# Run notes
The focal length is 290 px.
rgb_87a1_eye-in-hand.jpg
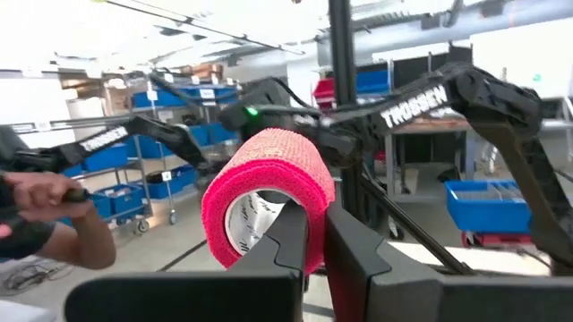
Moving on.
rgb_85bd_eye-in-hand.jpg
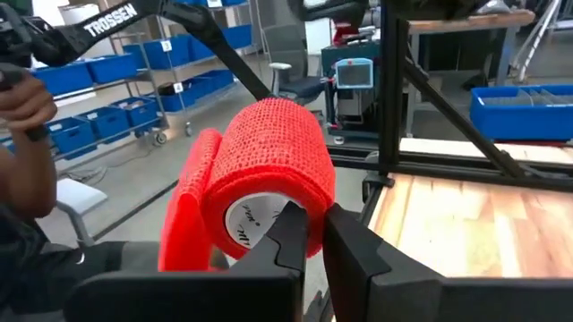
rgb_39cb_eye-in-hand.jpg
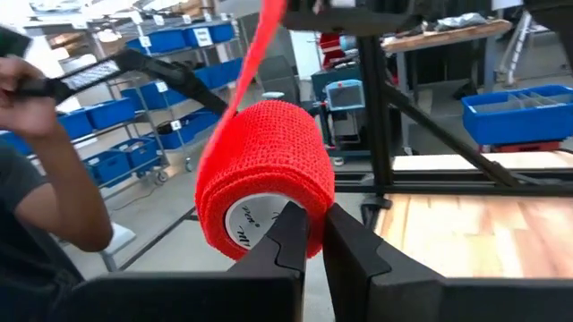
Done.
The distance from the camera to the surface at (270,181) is 8.6 cm.
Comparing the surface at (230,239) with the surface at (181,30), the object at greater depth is the surface at (181,30).
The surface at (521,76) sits 362.5 cm from the camera.
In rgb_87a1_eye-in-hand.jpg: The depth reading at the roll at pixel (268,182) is 9.3 cm.
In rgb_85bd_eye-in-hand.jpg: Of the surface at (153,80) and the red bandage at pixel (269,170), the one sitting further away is the surface at (153,80).
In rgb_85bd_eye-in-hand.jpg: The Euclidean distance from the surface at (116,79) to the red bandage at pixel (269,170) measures 328.0 cm.
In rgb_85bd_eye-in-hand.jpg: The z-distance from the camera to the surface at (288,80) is 298.6 cm.
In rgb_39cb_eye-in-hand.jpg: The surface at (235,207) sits 9.1 cm from the camera.
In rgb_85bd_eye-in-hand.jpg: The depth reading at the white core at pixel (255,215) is 10.0 cm.
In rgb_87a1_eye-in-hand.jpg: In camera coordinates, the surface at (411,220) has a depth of 55.7 cm.
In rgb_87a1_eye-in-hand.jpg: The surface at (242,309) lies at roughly 3.5 cm from the camera.
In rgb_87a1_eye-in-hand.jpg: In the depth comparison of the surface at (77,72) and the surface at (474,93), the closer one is the surface at (474,93).
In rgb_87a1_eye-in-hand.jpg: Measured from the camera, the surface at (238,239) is 10.3 cm away.
